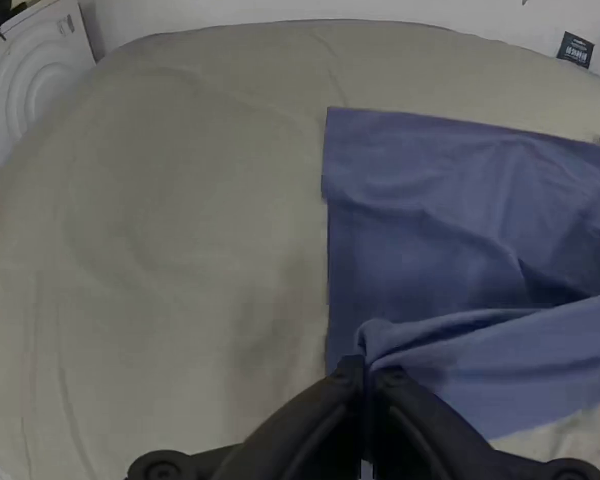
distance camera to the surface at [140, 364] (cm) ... 19.1
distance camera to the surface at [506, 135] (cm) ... 28.8
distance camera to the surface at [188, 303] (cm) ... 21.6
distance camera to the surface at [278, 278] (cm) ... 22.0
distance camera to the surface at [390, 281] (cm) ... 20.4
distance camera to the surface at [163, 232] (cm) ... 25.9
